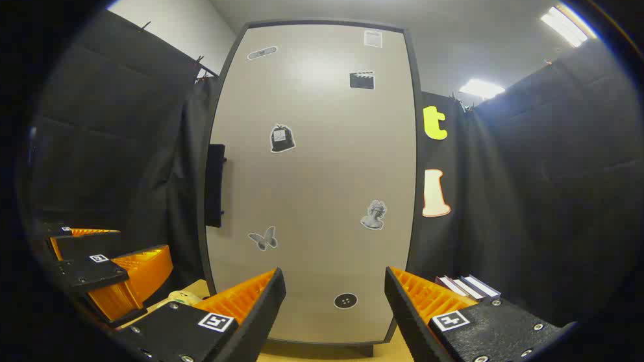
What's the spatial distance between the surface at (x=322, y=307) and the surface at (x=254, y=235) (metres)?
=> The distance separating the surface at (x=322, y=307) and the surface at (x=254, y=235) is roughly 0.205 m.
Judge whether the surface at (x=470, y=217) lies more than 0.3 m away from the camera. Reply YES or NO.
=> YES
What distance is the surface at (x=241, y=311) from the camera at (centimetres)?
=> From where the picture was taken, the surface at (x=241, y=311) is about 8.6 cm away.
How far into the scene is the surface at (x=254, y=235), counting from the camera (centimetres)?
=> From the lens, the surface at (x=254, y=235) is about 33.8 cm away.
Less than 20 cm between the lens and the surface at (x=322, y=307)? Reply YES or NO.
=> NO
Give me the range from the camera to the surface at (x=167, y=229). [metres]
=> The camera is separated from the surface at (x=167, y=229) by 0.877 m.
